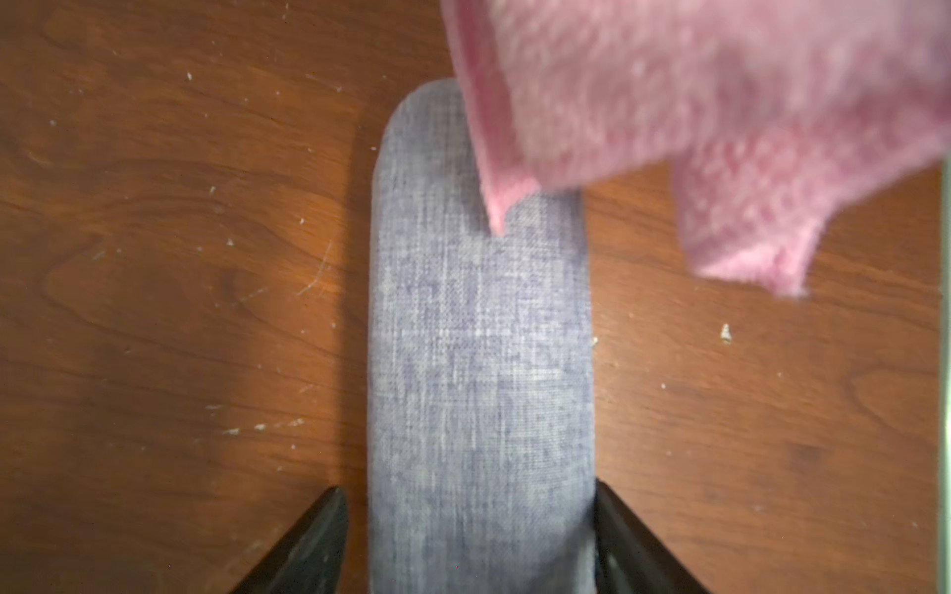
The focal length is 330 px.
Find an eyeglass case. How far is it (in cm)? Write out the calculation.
Pixel: (479, 360)
Opposite edges: (368, 337), (589, 337)
Span in pixels = 589 - 368 = 221 px
Real span ~ 5.7 cm
Depth = focal length * real span / span in pixels = 330 * 5.7 / 221 = 8.5 cm
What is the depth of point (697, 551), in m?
0.120
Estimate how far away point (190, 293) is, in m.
0.106
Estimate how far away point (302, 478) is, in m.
0.104
